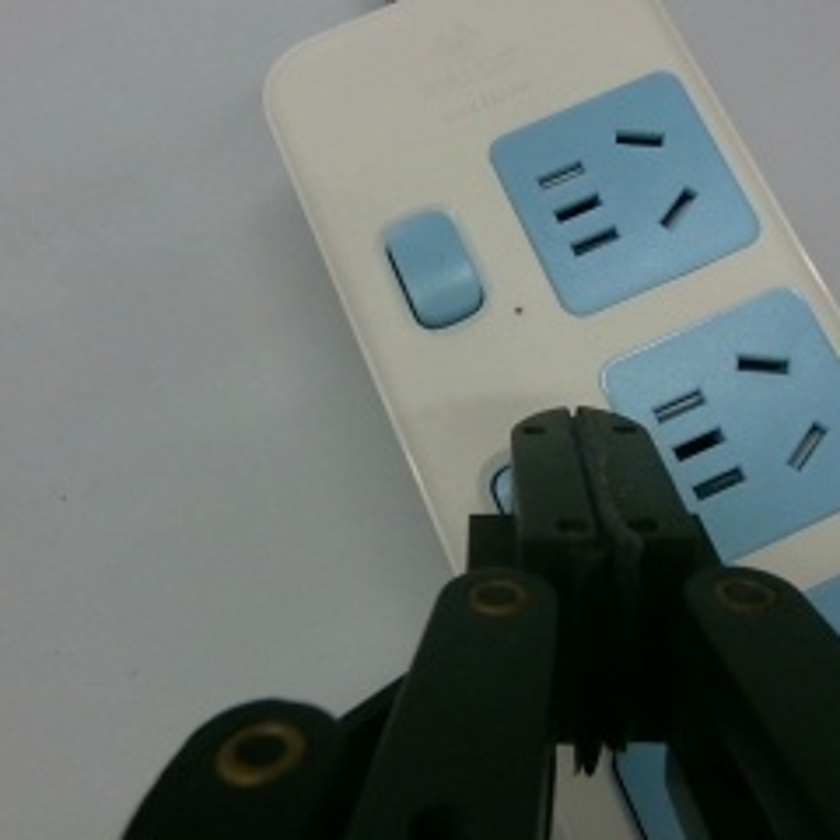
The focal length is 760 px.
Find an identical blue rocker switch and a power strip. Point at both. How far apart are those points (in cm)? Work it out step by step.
Identical blue rocker switch: pixel (435, 267), depth ≈ 11.8 cm
Power strip: pixel (344, 264), depth ≈ 12.1 cm
Difference in the image plane ≈ 1.5 cm
Depth difference = 12.1 - 11.8 = 0.3 cm
Total distance = √(difference in the image plane² + depth difference²) = √(1.5² + 0.3²) = 1.5 cm
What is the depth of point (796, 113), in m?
0.158
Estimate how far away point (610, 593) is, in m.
0.076
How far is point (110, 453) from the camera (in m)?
0.146
